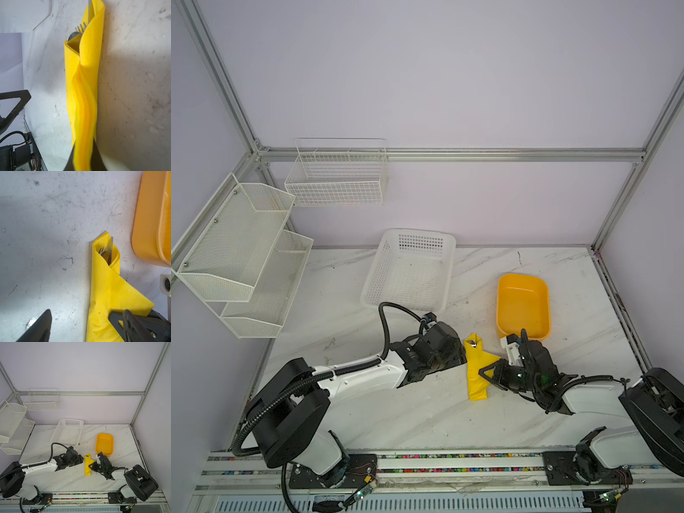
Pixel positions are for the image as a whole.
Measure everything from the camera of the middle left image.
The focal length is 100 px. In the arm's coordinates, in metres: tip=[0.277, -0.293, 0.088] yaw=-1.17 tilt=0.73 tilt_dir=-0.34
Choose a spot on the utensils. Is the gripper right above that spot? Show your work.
Utensils: at (106, 251)
Where the gripper would land: (63, 296)
Error right in the picture: about 0.076 m
Error up in the picture: about 0.068 m
Picture right, in the arm's axes = (cos(yaw), sin(yaw)) = (cos(-1.17), sin(-1.17)) = (0.390, -0.921)
Picture up, in the arm's axes = (-sin(yaw), cos(yaw)) = (0.921, 0.390)
Move = error right * picture right + error up * picture up = 0.076 * (0.390, -0.921) + 0.068 * (0.921, 0.390) = (0.092, -0.043) m
Goal = tip + move = (0.277, -0.293) + (0.092, -0.043) = (0.369, -0.336) m
Distance to move = sqrt(0.092^2 + (-0.043)^2) = 0.102 m
Lined up (within 0.02 m)? 0.102 >= 0.02, so no
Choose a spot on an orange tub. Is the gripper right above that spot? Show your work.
Orange tub: at (164, 225)
Where the gripper would land: (63, 296)
Error right in the picture: about 0.307 m
Error up in the picture: about 0.155 m
Picture right, in the arm's axes = (cos(yaw), sin(yaw)) = (cos(-1.17), sin(-1.17)) = (0.390, -0.921)
Picture up, in the arm's axes = (-sin(yaw), cos(yaw)) = (0.921, 0.390)
Move = error right * picture right + error up * picture up = 0.307 * (0.390, -0.921) + 0.155 * (0.921, 0.390) = (0.262, -0.222) m
Goal = tip + move = (0.277, -0.293) + (0.262, -0.222) = (0.539, -0.515) m
Distance to move = sqrt(0.262^2 + (-0.222)^2) = 0.343 m
Lined up (within 0.02 m)? 0.343 >= 0.02, so no
